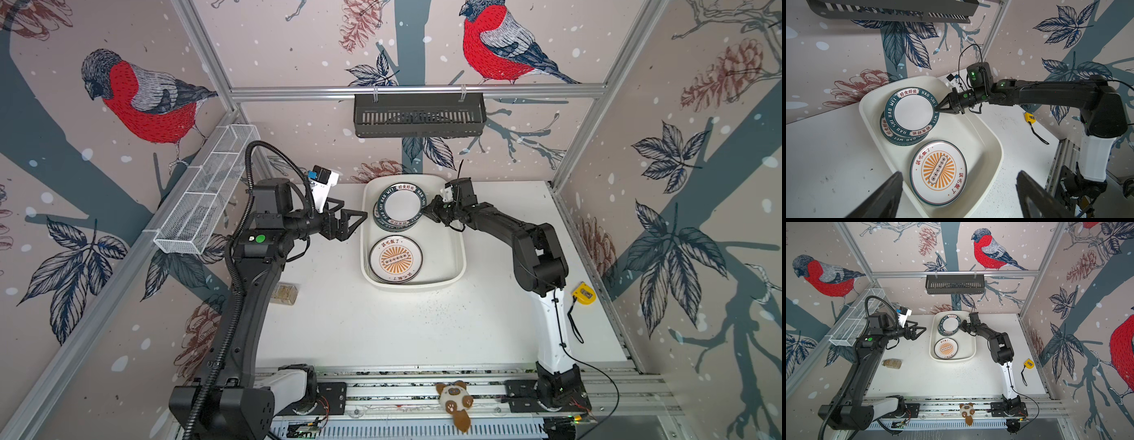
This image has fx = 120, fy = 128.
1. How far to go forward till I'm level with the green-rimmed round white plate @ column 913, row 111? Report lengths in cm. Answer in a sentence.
The fingertips would come level with the green-rimmed round white plate @ column 913, row 111 after a forward move of 34.1 cm.
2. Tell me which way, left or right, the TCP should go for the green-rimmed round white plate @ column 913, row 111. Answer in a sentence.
To grasp the green-rimmed round white plate @ column 913, row 111, the jaws have to slide left.
